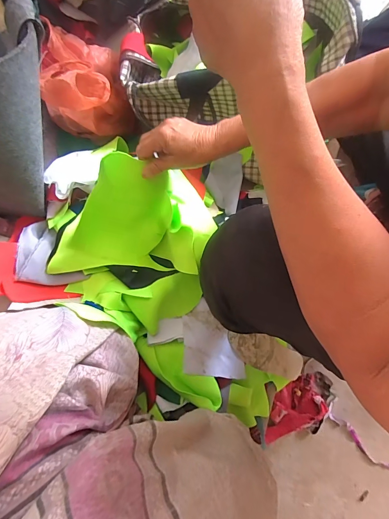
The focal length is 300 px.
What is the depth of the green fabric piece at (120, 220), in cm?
47.4
